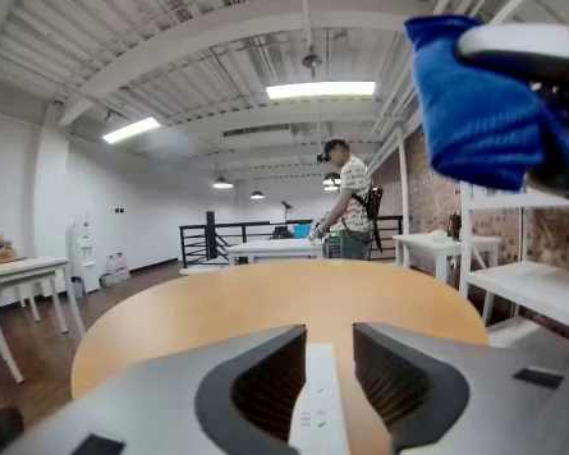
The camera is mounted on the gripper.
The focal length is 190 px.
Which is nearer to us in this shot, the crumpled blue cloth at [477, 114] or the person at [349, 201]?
the crumpled blue cloth
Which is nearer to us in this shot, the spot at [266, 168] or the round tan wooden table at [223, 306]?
the round tan wooden table at [223, 306]
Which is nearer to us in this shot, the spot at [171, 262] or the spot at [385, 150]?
the spot at [385, 150]
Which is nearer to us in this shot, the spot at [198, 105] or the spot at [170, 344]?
the spot at [170, 344]
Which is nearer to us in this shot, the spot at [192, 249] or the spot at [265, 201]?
the spot at [192, 249]
